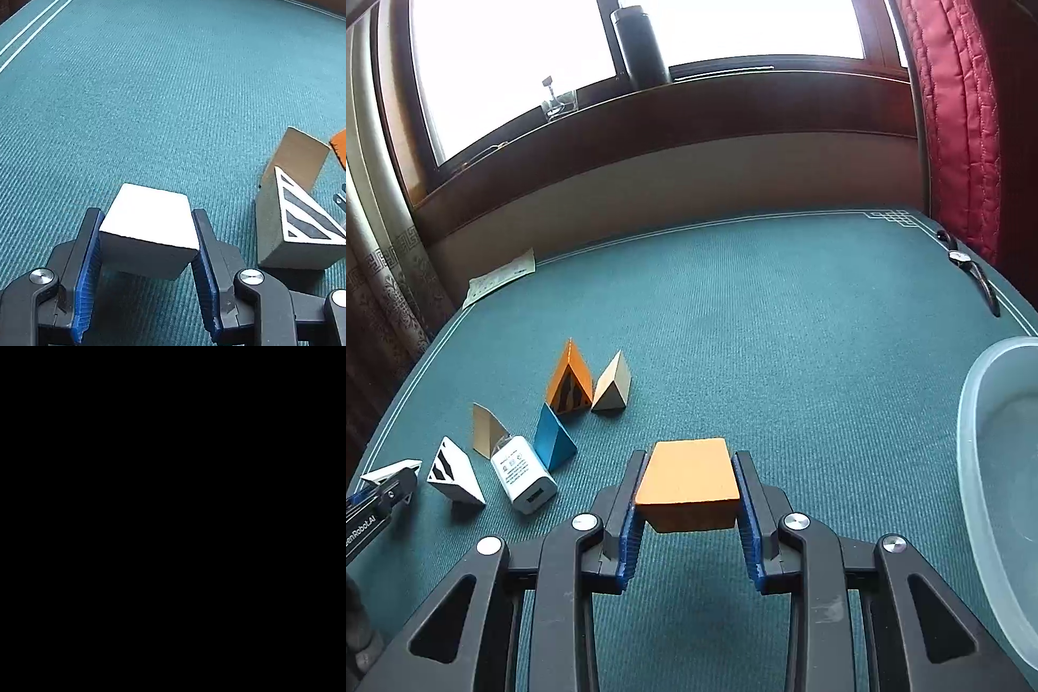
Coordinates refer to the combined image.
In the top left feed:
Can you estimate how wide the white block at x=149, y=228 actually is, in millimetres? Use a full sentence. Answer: The width across the white block at x=149, y=228 works out to 31 mm.
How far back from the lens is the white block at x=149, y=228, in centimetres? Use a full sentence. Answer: The distance between the lens and the white block at x=149, y=228 is 9.6 cm.
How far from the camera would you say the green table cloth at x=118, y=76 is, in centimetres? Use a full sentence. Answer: Relative to the camera, the green table cloth at x=118, y=76 sits at a depth of 23.0 cm.
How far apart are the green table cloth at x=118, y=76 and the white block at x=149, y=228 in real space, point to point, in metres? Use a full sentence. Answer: The 3D distance between the green table cloth at x=118, y=76 and the white block at x=149, y=228 comes to 0.155 m.
